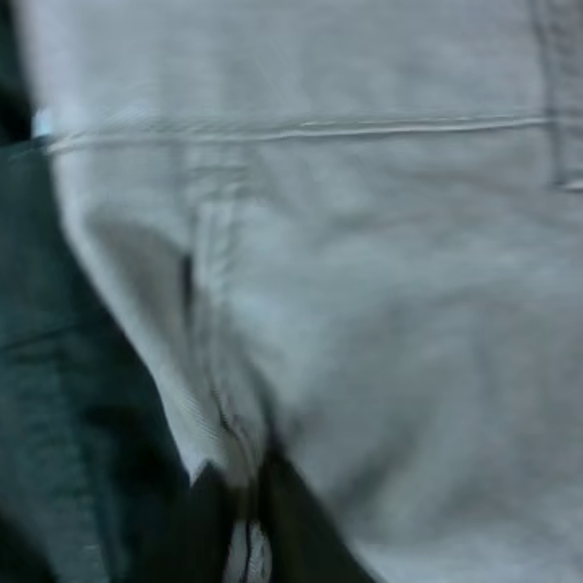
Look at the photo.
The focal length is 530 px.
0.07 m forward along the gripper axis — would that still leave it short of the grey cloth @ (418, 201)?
No
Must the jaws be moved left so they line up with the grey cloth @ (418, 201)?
No
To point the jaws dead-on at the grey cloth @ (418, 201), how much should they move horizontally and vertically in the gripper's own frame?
0.034 m to the right, then 0.043 m up
